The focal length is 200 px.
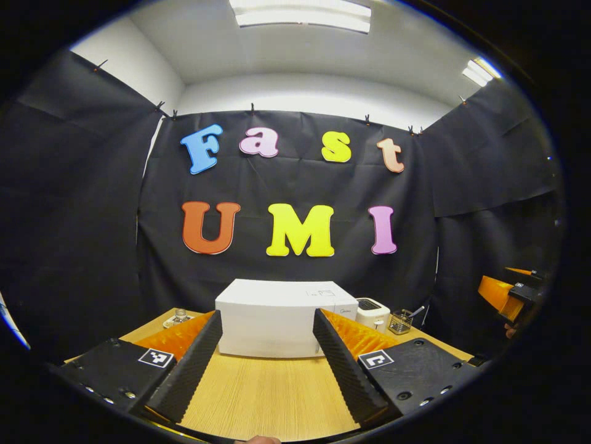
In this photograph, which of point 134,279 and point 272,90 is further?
point 272,90

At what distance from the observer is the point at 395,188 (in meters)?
1.084

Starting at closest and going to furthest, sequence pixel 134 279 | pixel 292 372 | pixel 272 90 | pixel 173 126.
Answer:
1. pixel 292 372
2. pixel 134 279
3. pixel 173 126
4. pixel 272 90

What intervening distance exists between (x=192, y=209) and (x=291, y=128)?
78.4cm

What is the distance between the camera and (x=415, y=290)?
0.977 meters

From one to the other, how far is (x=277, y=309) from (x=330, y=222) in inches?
25.25

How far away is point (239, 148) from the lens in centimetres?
101.4

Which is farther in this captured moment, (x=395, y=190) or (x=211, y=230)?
(x=395, y=190)

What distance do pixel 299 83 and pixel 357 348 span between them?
2.118m

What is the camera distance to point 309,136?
3.539ft

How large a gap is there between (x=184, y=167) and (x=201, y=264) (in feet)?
2.044

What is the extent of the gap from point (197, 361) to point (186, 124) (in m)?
1.358

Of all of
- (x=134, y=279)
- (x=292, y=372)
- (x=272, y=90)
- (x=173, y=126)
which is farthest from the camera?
(x=272, y=90)

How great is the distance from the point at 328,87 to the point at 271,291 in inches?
77.38

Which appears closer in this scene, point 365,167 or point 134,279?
point 134,279

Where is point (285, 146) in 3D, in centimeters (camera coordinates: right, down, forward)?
(-4.6, -49.0, 105.1)

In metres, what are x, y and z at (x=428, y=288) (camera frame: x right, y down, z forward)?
(0.868, 0.473, 0.985)

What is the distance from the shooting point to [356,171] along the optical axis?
1.103 m

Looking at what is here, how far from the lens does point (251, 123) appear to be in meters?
1.053

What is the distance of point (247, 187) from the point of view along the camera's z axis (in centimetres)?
99.1

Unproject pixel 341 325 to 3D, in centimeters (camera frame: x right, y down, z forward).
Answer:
(3.3, 7.8, 11.4)

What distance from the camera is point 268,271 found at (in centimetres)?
92.9

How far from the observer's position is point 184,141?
95.7 centimetres
